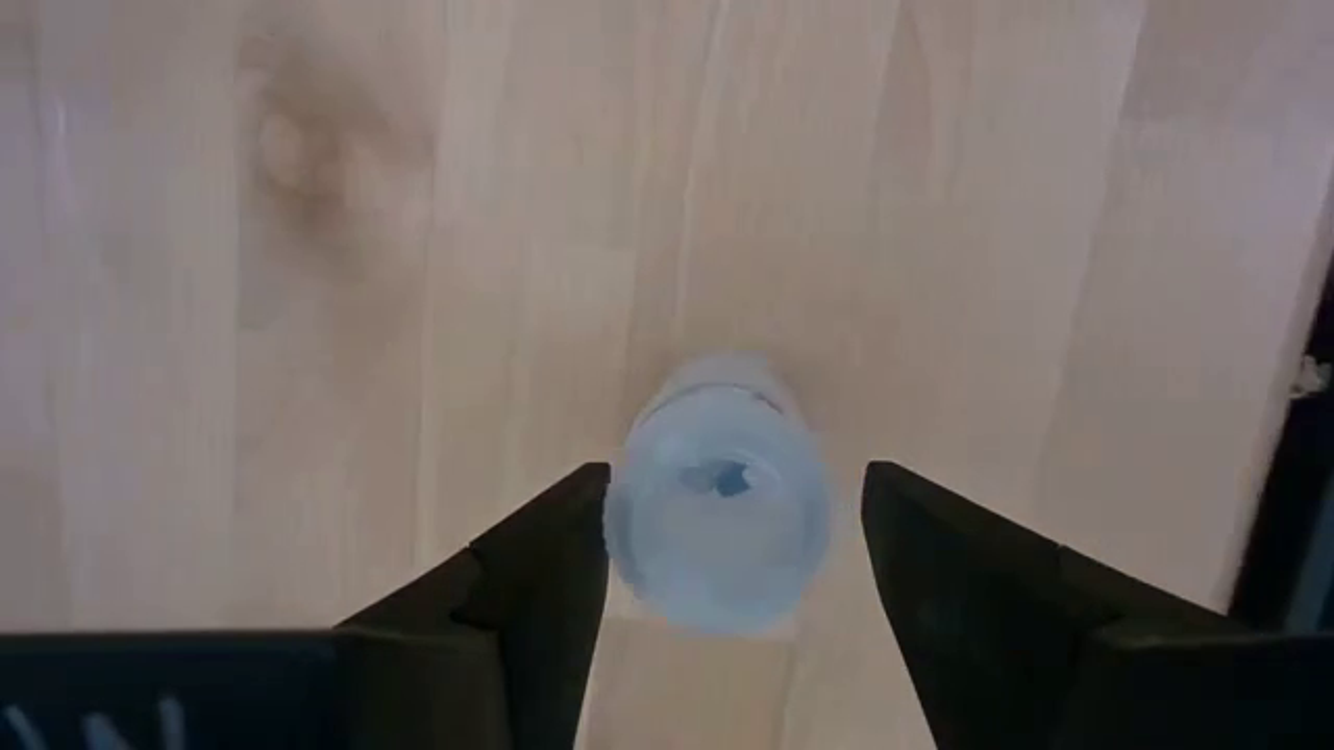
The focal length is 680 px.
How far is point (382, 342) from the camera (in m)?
0.154
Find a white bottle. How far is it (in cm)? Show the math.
Location: (715, 521)
Opposite edges: (609, 493), (828, 493)
Size in the image = 828 − 609 = 219 px
True size ≈ 3.0 cm
Distance = focal length × true size / size in the image = 680 × 3.0 / 219 = 9.3 cm
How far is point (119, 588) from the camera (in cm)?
17.0
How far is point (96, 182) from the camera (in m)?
0.153
